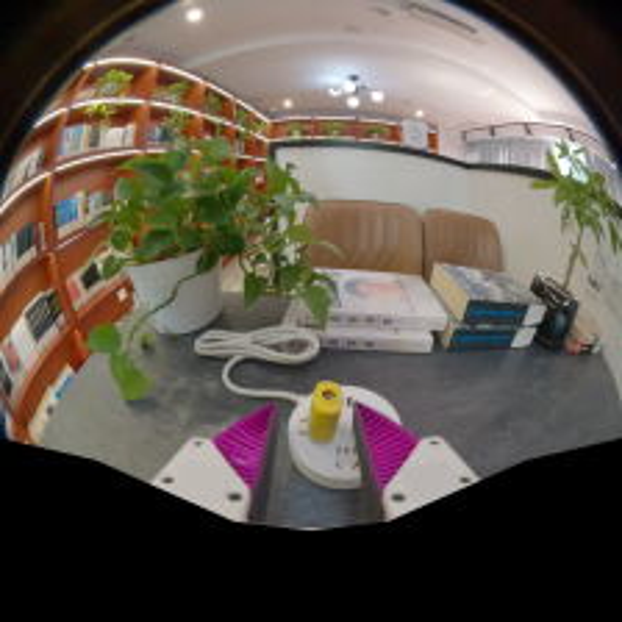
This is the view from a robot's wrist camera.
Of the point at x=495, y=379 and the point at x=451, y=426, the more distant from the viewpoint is the point at x=495, y=379.
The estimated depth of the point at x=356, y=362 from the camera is 30.2 centimetres.
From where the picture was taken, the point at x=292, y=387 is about 26.7 centimetres away.
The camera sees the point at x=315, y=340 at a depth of 28.1 centimetres.
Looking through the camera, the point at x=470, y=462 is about 16.1 centimetres away.
